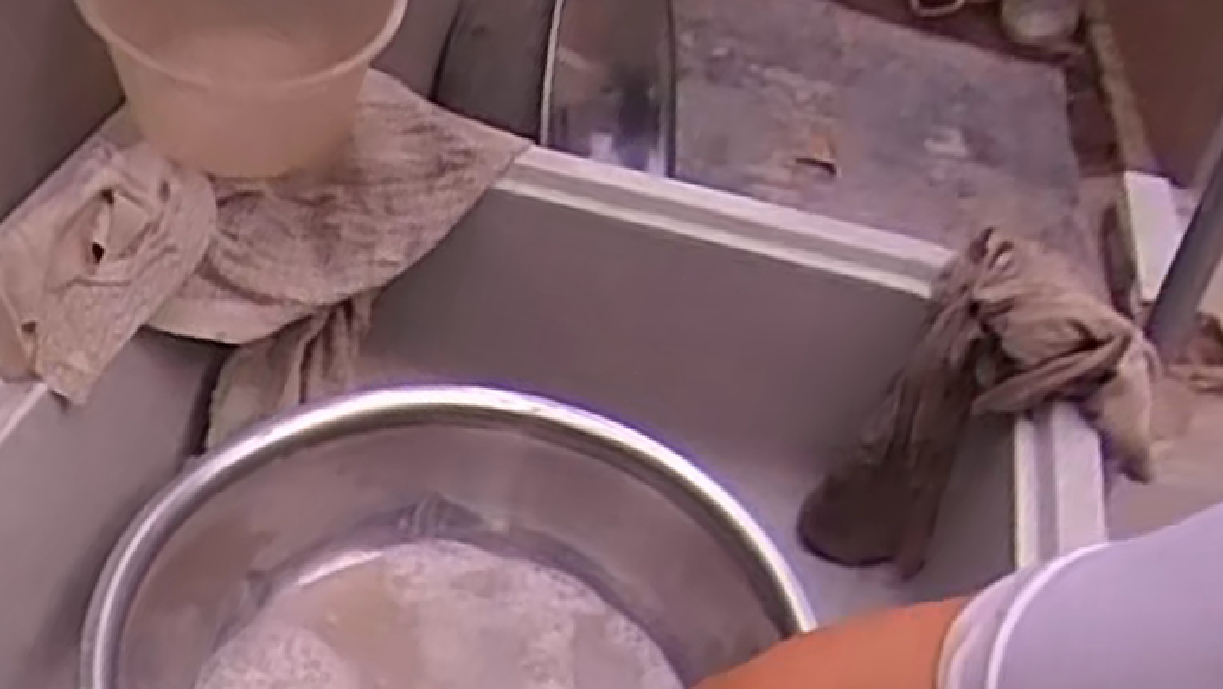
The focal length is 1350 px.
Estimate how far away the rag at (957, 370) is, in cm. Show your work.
Opposite edges: (1036, 243), (842, 564)
Physical span ≈ 20.3 cm
Apparent span = √((1036 - 842)² + (564 - 243)²) = 375 px
Depth = focal length × physical span / apparent span = 1350 × 20.3 / 375 = 73.1 cm
